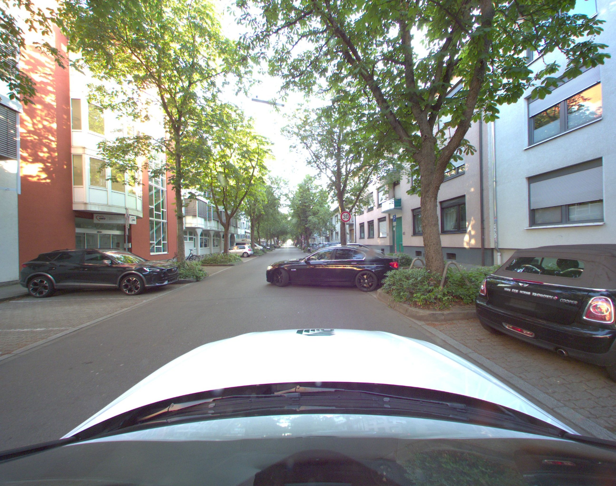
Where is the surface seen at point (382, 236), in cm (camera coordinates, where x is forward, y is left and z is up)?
(2288, -696, 51)

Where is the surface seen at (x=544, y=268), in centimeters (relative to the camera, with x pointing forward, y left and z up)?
(302, -304, -34)

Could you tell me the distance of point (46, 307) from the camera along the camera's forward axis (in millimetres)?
6152

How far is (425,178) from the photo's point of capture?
5.25 meters

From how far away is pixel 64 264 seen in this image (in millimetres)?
7487

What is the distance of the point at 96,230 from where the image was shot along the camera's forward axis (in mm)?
13708

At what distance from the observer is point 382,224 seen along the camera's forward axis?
23.0 meters

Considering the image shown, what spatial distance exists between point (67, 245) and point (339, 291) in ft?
44.9

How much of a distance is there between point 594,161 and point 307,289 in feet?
31.0

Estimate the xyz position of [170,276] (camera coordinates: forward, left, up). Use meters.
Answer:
(8.24, 5.09, -1.22)

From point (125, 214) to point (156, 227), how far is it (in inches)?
271

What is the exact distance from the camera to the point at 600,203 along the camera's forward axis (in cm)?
667

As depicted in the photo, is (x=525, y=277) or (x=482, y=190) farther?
(x=482, y=190)

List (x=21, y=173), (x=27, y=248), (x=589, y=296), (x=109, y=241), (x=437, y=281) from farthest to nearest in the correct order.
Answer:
(x=109, y=241) → (x=27, y=248) → (x=21, y=173) → (x=437, y=281) → (x=589, y=296)

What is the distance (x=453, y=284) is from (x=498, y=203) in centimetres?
664

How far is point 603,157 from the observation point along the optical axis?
6572mm

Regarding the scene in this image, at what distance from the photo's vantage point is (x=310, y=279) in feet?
25.7

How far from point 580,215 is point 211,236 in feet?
109

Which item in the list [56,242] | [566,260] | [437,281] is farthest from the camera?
[56,242]

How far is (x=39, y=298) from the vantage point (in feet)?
23.6

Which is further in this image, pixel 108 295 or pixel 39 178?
pixel 39 178

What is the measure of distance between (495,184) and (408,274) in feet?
25.2

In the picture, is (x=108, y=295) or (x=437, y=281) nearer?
(x=437, y=281)
